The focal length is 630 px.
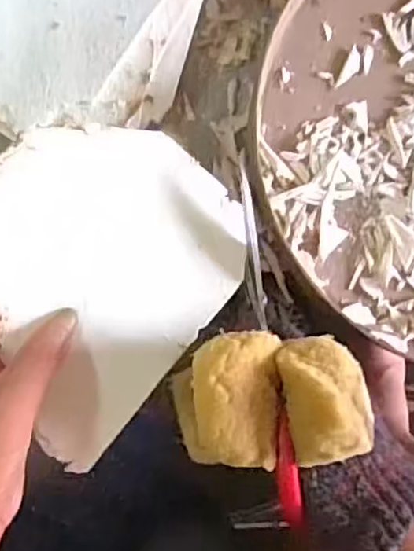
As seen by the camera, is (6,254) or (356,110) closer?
(6,254)

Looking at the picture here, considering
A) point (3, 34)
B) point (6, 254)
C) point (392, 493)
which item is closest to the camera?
point (392, 493)

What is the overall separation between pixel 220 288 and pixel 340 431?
0.102 meters

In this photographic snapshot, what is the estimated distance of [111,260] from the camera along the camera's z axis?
333 mm

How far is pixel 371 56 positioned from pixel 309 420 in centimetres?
26.4

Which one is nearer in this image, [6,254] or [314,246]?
[6,254]

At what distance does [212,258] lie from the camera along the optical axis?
33.7 centimetres

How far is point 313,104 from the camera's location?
0.418 metres

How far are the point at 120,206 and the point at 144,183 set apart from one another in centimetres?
1.8

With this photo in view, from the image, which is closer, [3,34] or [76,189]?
[76,189]

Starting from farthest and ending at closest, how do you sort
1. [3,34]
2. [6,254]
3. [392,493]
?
[3,34] → [6,254] → [392,493]

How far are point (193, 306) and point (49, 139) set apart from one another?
0.115 m

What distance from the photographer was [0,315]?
0.323 m

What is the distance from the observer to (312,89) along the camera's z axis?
1.373ft

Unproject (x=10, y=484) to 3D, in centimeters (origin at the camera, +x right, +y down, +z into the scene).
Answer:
(-9.1, 9.7, 29.8)

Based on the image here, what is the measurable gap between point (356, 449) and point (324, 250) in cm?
16.9

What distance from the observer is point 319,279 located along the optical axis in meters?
0.414

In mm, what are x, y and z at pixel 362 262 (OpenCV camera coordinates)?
(103, -8, 415)

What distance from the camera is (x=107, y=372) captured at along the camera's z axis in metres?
0.329

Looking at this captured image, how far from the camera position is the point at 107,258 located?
13.11 inches

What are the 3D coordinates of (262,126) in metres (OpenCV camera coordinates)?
(0.037, -0.099, 0.414)

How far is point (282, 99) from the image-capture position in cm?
41.7

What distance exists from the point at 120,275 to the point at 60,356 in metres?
0.051
